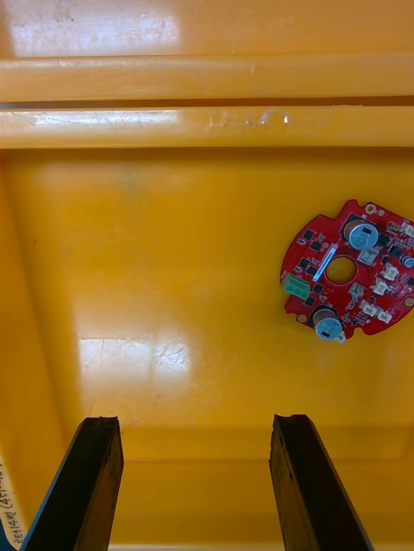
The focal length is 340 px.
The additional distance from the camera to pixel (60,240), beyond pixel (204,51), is 4.3 centimetres.
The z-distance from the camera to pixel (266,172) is 20.4 centimetres.
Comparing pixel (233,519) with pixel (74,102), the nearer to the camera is pixel (74,102).
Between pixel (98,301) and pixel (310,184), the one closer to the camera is pixel (310,184).
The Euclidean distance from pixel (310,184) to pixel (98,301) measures 16.2 centimetres.
